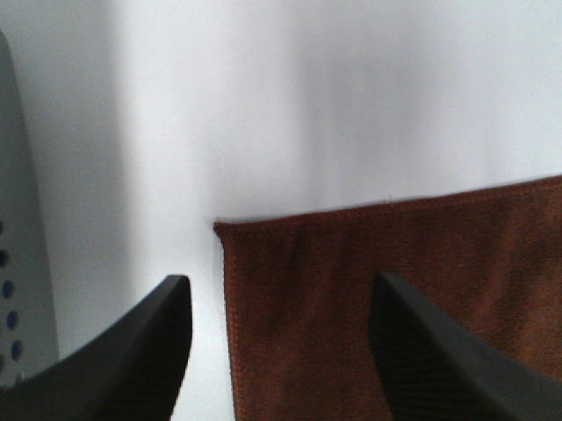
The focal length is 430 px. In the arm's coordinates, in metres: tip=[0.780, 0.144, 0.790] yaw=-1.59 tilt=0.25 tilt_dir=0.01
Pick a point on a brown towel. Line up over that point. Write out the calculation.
Brown towel: pixel (480, 250)
Going straight down, the gripper lands at: (277, 253)
Offset right in the picture ≈ 0.082 m
Offset up in the picture ≈ 0.003 m
Picture right, in the arm's axes = (cos(yaw), sin(yaw)) = (cos(-1.59), sin(-1.59)) = (-0.019, -1.000)
Picture up, in the arm's axes = (-sin(yaw), cos(yaw)) = (1.000, -0.019)
Move = offset right × picture right + offset up × picture up = 0.082 × (-0.019, -1.000) + 0.003 × (1.000, -0.019) = (0.001, -0.082) m
New position = tip + move = (0.780, 0.144) + (0.001, -0.082) = (0.781, 0.062) m
Distance to move = √(0.001² + (-0.082)²) = 0.082 m
Lined up to begin with (within 0.02 m)? 0.082 ≥ 0.02, so no
